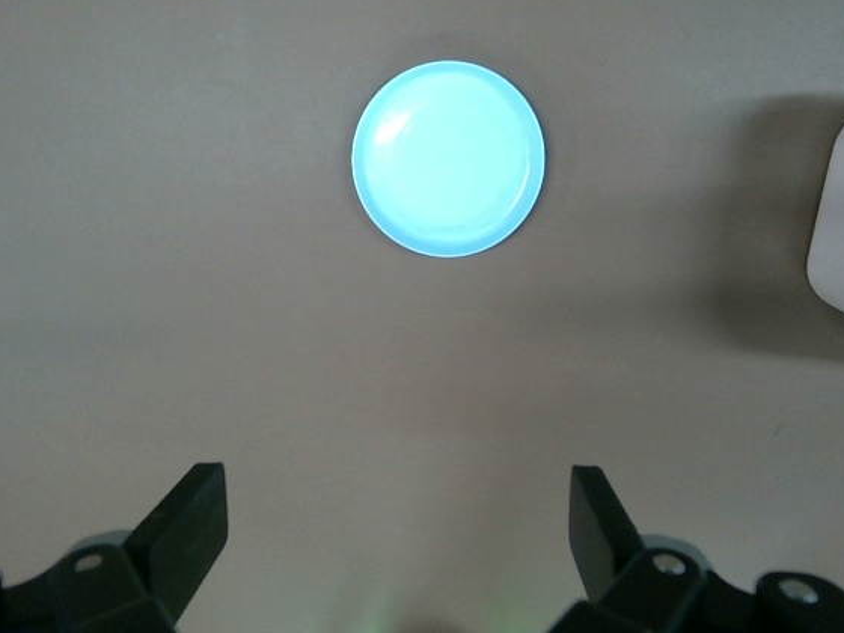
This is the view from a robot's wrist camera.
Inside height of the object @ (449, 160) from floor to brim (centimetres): 1.1
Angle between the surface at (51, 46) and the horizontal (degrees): 0
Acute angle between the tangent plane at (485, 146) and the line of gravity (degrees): 87
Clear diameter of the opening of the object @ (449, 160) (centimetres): 17.0
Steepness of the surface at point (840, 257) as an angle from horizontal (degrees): 82
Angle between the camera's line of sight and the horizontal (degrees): 74
